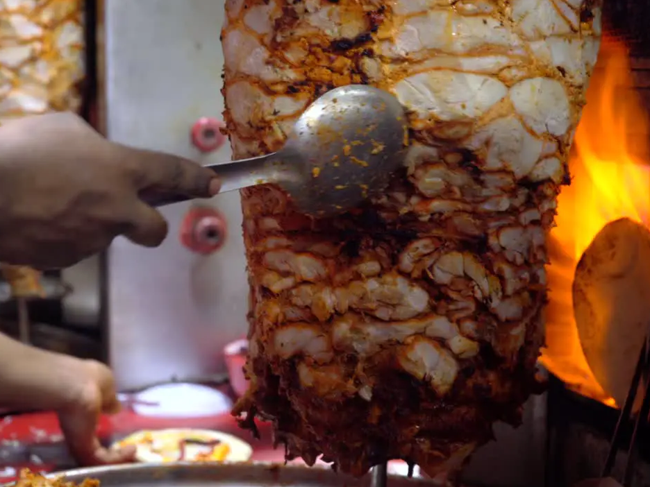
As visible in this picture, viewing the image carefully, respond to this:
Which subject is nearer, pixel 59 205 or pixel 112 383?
pixel 59 205

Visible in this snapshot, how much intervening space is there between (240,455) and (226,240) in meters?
0.67

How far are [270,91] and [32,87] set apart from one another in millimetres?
1333

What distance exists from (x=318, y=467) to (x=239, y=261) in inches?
41.8

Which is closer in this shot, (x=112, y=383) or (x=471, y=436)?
(x=471, y=436)

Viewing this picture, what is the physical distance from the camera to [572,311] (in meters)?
1.06

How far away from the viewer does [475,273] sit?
32.1 inches

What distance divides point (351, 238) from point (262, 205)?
10cm

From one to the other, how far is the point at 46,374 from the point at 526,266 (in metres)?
1.03

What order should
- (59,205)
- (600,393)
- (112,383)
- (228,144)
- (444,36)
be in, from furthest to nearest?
(228,144) > (112,383) > (600,393) > (444,36) > (59,205)

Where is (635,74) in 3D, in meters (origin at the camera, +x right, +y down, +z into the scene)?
(0.33, -0.18, 0.93)

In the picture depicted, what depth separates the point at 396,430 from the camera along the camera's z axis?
84cm

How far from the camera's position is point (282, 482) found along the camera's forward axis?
3.96ft

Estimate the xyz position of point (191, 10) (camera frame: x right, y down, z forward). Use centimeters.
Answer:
(-33, -57, 212)

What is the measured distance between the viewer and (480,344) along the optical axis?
0.82m

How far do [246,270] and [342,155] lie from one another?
27cm

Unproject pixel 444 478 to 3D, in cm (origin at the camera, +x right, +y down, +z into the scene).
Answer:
(17, 33, 121)

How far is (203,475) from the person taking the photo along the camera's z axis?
1.21m

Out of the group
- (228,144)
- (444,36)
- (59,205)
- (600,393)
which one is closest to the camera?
(59,205)

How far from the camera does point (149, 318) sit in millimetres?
2175

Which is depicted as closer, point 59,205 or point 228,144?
point 59,205

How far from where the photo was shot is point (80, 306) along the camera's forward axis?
8.17 ft

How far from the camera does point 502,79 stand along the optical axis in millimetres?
786
